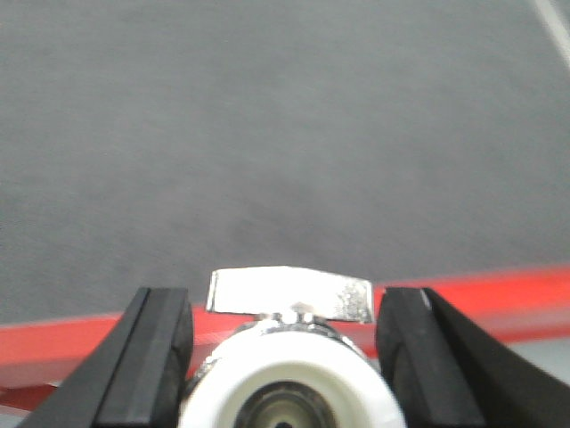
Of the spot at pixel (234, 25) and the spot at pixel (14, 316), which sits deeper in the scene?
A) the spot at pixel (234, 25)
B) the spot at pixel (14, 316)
A
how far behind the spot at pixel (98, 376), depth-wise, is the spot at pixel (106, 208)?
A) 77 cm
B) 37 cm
B
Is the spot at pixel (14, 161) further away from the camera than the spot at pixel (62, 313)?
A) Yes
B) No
A
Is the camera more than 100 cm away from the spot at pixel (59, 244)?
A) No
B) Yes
A
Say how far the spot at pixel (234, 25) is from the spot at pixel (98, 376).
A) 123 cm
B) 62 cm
B
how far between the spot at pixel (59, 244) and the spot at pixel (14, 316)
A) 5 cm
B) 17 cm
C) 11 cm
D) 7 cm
D
